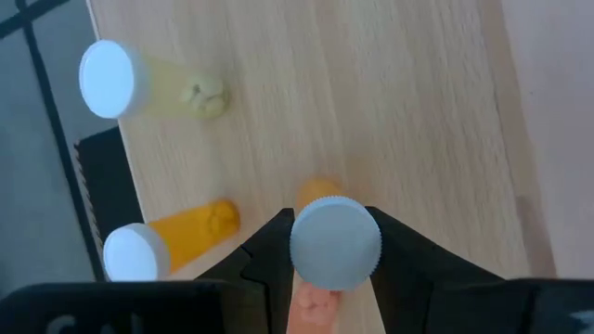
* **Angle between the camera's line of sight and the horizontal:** 70 deg
